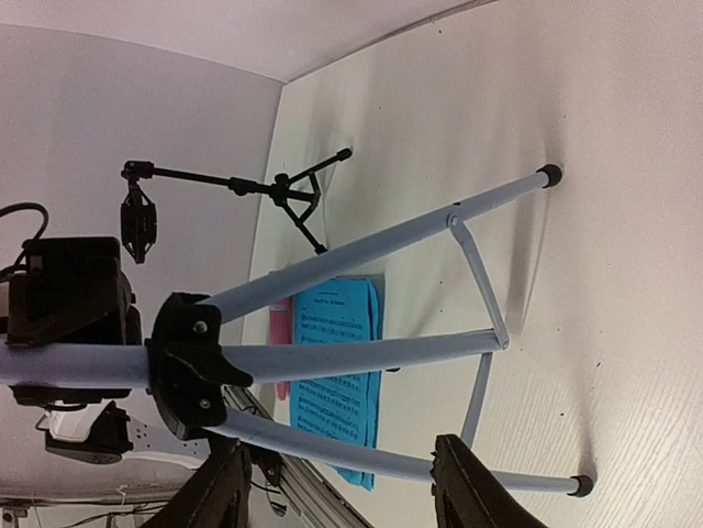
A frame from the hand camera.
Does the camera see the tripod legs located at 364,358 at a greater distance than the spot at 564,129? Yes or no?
no

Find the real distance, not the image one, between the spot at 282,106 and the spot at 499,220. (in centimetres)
roughly 62.0 centimeters

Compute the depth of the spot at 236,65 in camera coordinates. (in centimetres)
roughly 73.6 centimeters

